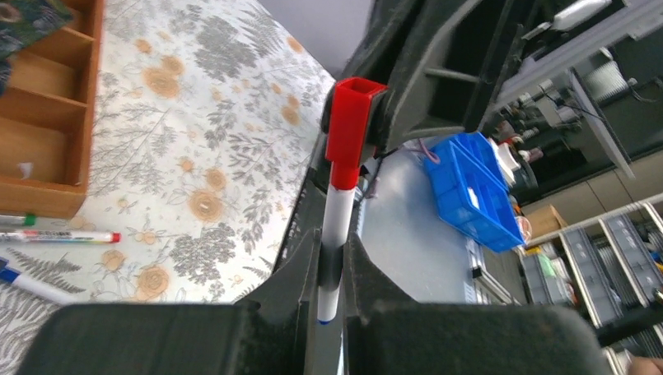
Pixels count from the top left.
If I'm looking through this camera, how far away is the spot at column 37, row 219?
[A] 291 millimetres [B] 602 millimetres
[A] 291 millimetres
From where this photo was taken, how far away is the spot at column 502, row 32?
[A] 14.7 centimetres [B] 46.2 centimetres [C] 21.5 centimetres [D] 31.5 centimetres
[A] 14.7 centimetres
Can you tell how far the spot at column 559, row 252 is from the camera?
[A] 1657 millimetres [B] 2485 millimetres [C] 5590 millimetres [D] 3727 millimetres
[D] 3727 millimetres
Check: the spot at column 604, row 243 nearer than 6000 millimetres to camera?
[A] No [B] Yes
[B] Yes
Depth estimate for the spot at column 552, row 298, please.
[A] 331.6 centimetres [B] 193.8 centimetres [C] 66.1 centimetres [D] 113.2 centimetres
[A] 331.6 centimetres
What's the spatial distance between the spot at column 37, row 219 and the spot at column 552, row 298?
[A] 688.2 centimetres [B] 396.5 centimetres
[B] 396.5 centimetres
